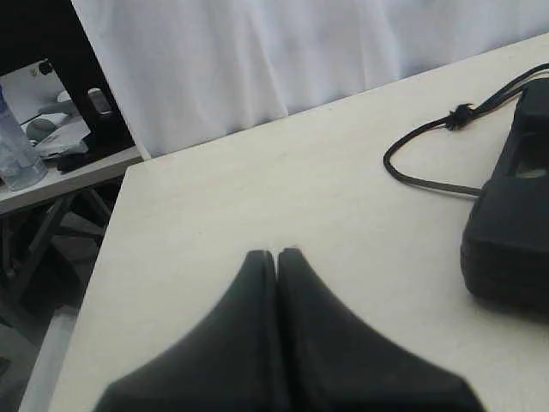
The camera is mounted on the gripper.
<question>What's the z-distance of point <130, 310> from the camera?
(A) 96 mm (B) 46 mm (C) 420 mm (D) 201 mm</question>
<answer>(C)</answer>
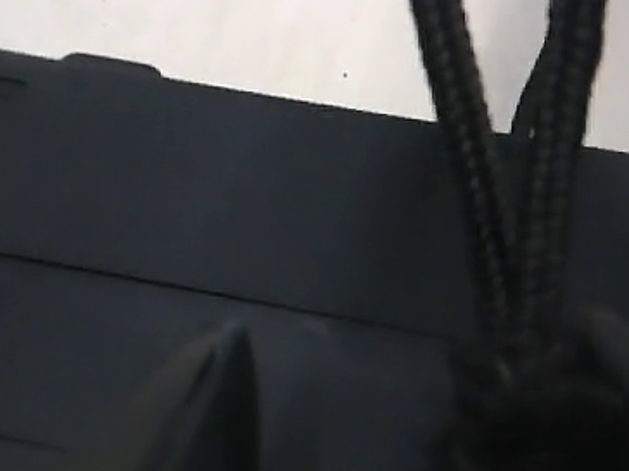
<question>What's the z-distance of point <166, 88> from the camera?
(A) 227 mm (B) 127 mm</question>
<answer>(A)</answer>
